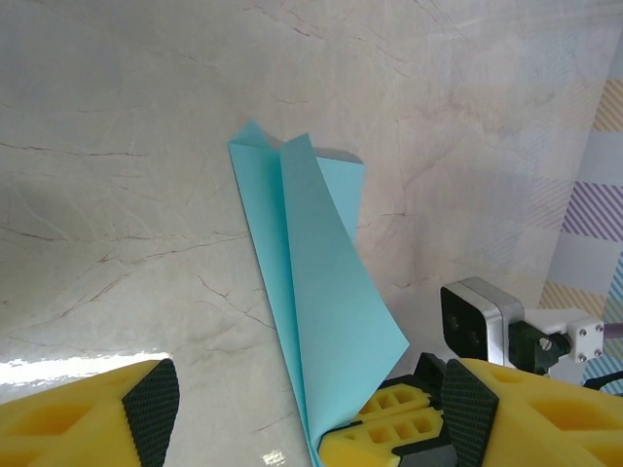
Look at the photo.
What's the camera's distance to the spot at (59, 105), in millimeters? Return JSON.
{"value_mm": 99}

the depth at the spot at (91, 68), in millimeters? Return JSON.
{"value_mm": 102}

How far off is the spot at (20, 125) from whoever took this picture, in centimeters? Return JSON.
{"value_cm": 9.4}

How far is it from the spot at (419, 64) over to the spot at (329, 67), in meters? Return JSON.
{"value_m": 0.075}

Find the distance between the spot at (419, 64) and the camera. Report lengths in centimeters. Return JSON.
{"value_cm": 21.1}

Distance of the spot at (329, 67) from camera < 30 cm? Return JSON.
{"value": true}

